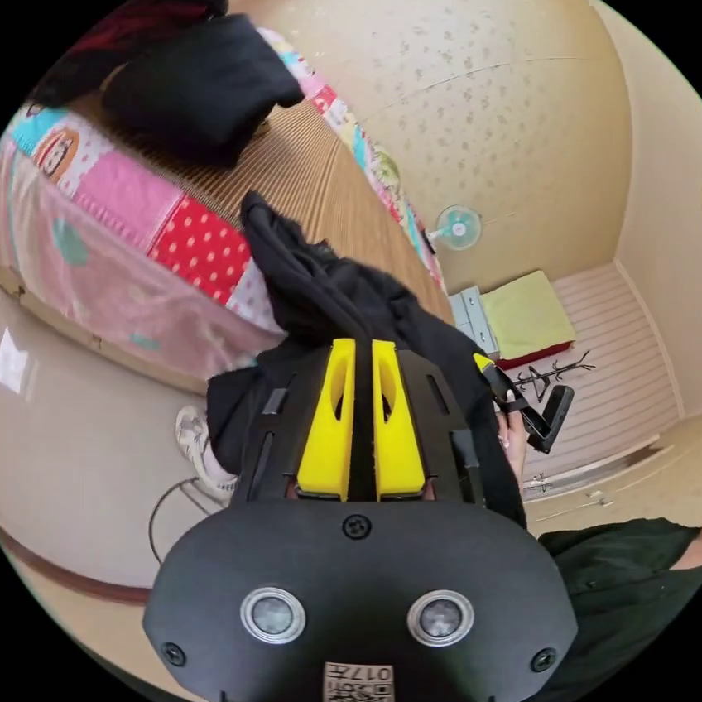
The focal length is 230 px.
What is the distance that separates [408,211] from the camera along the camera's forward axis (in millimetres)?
1412

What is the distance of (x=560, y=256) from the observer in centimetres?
182.0

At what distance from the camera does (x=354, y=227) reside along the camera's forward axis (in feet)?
1.812

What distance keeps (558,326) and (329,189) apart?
8.541ft

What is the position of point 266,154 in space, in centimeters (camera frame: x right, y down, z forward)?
(-16.2, -35.3, 31.6)

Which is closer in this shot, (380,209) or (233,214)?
(233,214)

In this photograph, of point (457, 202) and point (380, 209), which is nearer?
point (380, 209)

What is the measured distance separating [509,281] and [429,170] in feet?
5.602

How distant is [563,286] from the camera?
2059mm

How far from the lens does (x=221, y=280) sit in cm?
24.7

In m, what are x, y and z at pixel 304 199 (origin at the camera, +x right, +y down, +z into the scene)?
(-0.094, -0.287, 0.383)

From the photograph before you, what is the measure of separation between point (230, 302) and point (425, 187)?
187.6 centimetres

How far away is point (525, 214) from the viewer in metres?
1.526

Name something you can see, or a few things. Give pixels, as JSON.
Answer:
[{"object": "black long pants", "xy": [331, 295]}]

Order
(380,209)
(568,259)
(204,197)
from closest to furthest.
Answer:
(204,197)
(380,209)
(568,259)

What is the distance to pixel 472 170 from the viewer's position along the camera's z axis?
129.9 centimetres

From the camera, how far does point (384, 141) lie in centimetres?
121.0

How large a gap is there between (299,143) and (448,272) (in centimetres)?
223.5
